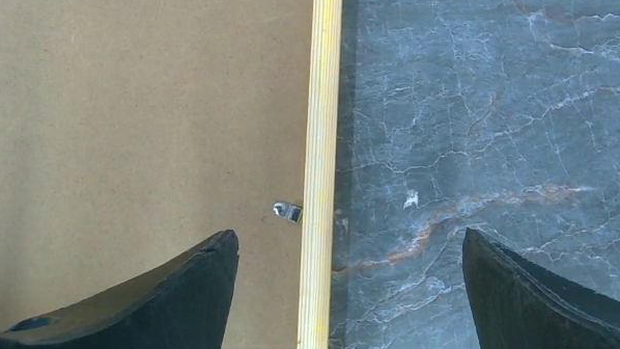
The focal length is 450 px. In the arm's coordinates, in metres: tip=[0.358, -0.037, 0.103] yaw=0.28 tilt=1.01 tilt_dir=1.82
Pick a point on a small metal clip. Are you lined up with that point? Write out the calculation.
Small metal clip: pixel (285, 209)
Spot straight below the gripper: (344, 241)
Offset right in the picture ≈ -0.031 m
Offset up in the picture ≈ 0.017 m
Picture right, in the arm's axes = (cos(yaw), sin(yaw)) = (cos(0.28), sin(0.28)) = (0.961, 0.276)
Picture up, in the arm's axes = (-sin(yaw), cos(yaw)) = (-0.276, 0.961)
Move = offset right × picture right + offset up × picture up = -0.031 × (0.961, 0.276) + 0.017 × (-0.276, 0.961) = (-0.034, 0.008) m
Target = tip + move = (0.358, -0.037) + (-0.034, 0.008) = (0.324, -0.029) m
Length of the move = √((-0.034)² + 0.008²) = 0.035 m
Lined up (within 0.02 m)? 0.035 ≥ 0.02, so no
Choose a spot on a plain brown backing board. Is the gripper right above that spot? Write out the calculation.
Plain brown backing board: pixel (111, 50)
Spot straight below the gripper: (344, 241)
Offset right in the picture ≈ -0.129 m
Offset up in the picture ≈ 0.106 m
Picture right, in the arm's axes = (cos(yaw), sin(yaw)) = (cos(0.28), sin(0.28)) = (0.961, 0.276)
Picture up, in the arm's axes = (-sin(yaw), cos(yaw)) = (-0.276, 0.961)
Move = offset right × picture right + offset up × picture up = -0.129 × (0.961, 0.276) + 0.106 × (-0.276, 0.961) = (-0.153, 0.066) m
Target = tip + move = (0.358, -0.037) + (-0.153, 0.066) = (0.205, 0.029) m
Length of the move = √((-0.153)² + 0.066²) = 0.167 m
Lined up (within 0.02 m)? 0.167 ≥ 0.02, so no
